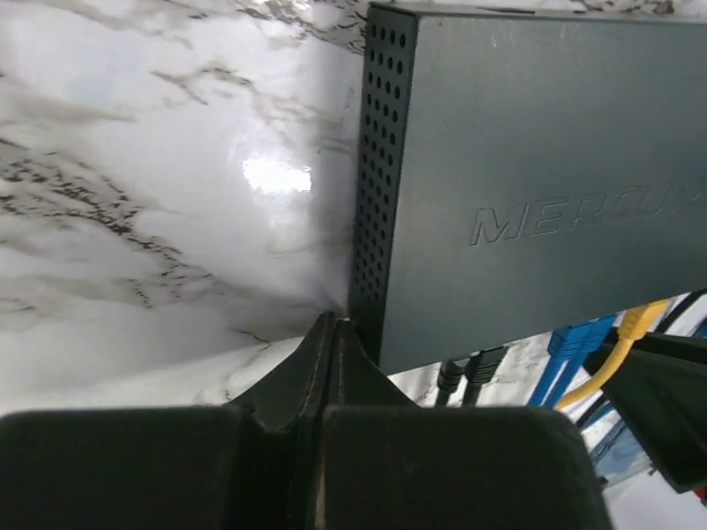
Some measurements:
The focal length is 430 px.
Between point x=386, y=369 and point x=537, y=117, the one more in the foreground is point x=537, y=117.
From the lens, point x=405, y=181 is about ten centimetres away.
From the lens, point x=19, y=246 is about nine centimetres away.
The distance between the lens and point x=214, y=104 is nine centimetres.
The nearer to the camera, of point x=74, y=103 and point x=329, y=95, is point x=74, y=103.
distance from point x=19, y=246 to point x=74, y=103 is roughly three centimetres
